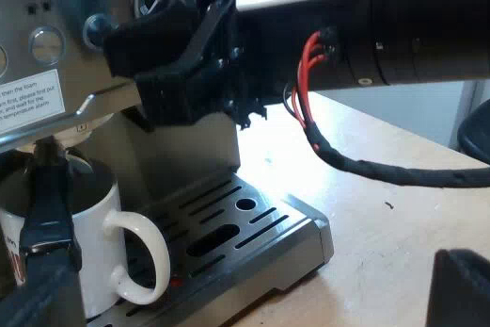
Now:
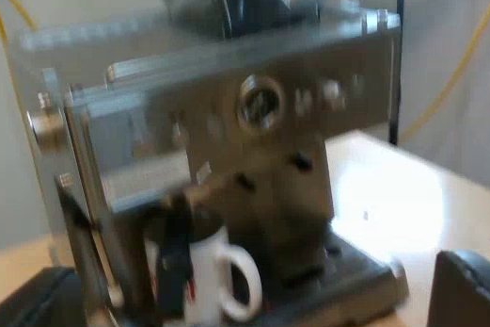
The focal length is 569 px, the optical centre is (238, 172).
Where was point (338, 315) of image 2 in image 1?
[259, 284]
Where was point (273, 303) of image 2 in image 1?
[181, 278]
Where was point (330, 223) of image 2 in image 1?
[235, 170]
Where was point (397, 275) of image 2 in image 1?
[323, 231]
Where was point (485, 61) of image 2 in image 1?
out of view
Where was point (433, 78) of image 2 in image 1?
hidden
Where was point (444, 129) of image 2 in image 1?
hidden
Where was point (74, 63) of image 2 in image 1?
out of view
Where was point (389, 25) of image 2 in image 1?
out of view
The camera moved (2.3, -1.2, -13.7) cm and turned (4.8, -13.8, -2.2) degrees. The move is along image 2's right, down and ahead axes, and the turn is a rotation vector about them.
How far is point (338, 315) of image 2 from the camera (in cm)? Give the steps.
Match in image 1: (259, 284)
Lens distortion: small
With the camera's turn undone = (259, 284) rotated by (-4.8, 13.8, 2.2) degrees = (397, 344)
Disparity in x = 397 − 338 = 59 px
Pixels from centre = 397 − 238 = 159 px
Depth = (focal length × move right − pixels from centre × move ahead) ÷ disparity = (569 × 2.3 − 159 × (-13.7)) ÷ 59 = (1308.7 − (-2178.3)) ÷ 59 = 3487 ÷ 59 = 59.1 cm
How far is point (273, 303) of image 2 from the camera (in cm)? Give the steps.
Match in image 1: (181, 278)
Lens distortion: small
With the camera's turn undone = (181, 278) rotated by (-4.8, 13.8, 2.2) degrees = (314, 329)
Disparity in x = 314 − 273 = 41 px
Pixels from centre = 314 − 238 = 76 px
Depth = (focal length × move right − pixels from centre × move ahead) ÷ disparity = (569 × 2.3 − 76 × (-13.7)) ÷ 41 = (1308.7 − (-1041.2)) ÷ 41 = 2349.9 ÷ 41 = 57.3 cm
